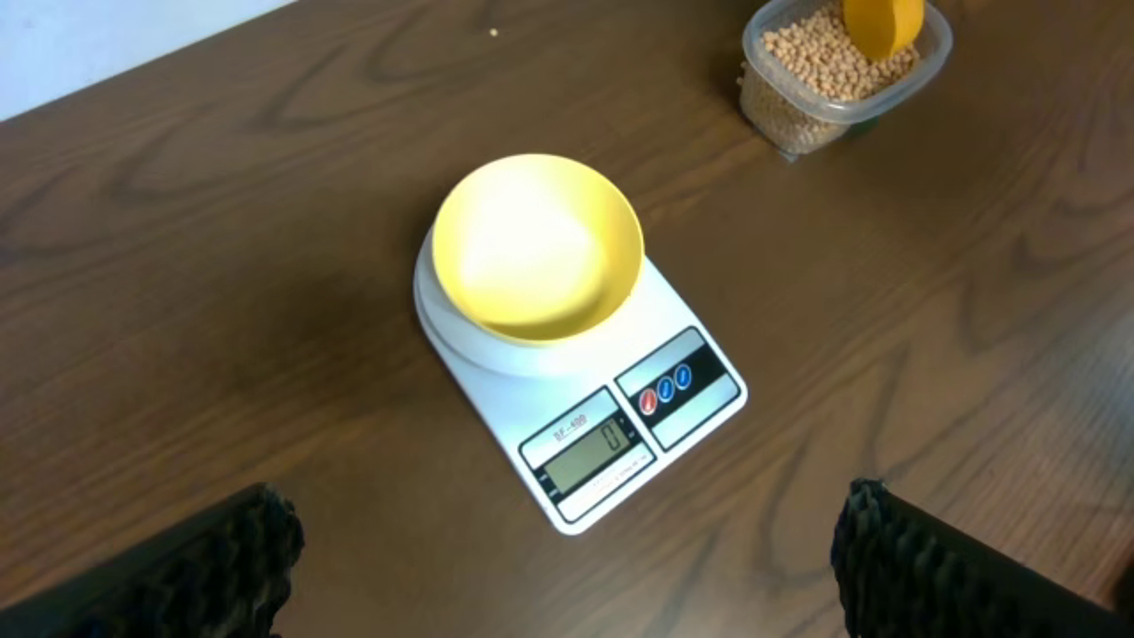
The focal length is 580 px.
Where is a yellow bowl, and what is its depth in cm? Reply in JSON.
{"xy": [537, 231], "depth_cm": 37.3}
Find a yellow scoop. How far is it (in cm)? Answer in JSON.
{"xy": [883, 34], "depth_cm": 42.8}
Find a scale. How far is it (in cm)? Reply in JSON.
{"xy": [599, 404], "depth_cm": 35.6}
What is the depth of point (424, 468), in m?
0.351
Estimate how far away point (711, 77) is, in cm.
50.1
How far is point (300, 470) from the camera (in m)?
0.344
